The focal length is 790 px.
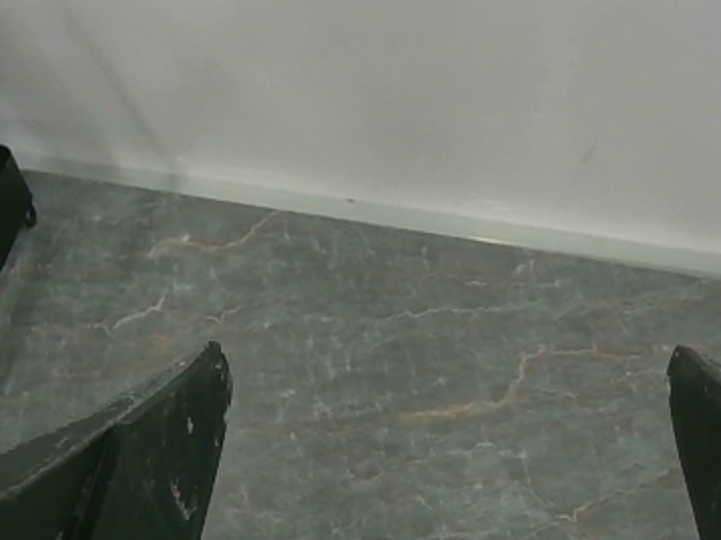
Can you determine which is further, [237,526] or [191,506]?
[237,526]

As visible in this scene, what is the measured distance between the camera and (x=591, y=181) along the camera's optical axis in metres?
0.62

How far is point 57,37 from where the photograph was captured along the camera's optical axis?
0.60m

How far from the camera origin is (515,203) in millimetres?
654

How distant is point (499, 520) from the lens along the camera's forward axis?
513 millimetres

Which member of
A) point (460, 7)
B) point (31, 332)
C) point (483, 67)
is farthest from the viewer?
point (31, 332)

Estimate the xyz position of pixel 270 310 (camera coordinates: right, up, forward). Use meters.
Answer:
(-0.066, -0.030, 0.605)

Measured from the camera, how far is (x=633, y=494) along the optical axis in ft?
1.71

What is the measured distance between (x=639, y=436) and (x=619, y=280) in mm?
136

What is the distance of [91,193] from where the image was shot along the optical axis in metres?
0.67

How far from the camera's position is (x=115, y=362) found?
58.1 cm

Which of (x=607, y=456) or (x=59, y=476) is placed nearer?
(x=59, y=476)

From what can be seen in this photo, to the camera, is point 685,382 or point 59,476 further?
point 685,382

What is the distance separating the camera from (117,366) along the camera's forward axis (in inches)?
22.78

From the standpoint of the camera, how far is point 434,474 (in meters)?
0.53

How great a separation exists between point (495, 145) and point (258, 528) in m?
0.33

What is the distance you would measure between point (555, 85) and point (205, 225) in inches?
11.68

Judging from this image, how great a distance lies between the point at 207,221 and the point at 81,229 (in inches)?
3.81

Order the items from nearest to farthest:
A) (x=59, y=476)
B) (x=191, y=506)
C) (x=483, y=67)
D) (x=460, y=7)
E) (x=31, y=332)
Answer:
1. (x=59, y=476)
2. (x=191, y=506)
3. (x=460, y=7)
4. (x=483, y=67)
5. (x=31, y=332)

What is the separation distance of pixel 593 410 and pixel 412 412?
132 millimetres

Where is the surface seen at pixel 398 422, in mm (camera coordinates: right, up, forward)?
(28, -107, 553)

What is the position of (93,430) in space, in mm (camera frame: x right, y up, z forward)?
(-34, -21, 107)

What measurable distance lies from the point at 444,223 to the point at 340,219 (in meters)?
0.09
